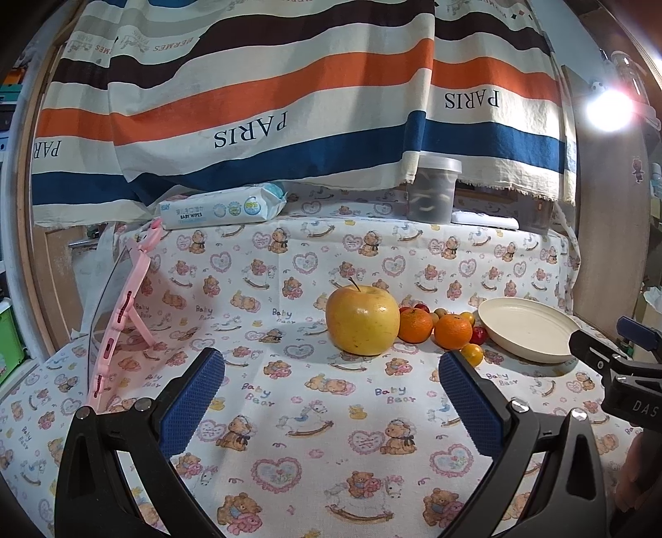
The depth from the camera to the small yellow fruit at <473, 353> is 244 mm.
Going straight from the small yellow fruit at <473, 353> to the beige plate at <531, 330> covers 162 mm.
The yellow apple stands 73 mm high.
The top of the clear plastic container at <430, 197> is 242 mm above the work surface.
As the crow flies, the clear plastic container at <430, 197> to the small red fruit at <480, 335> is 218 mm.
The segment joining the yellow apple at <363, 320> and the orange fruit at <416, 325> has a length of 81 mm.
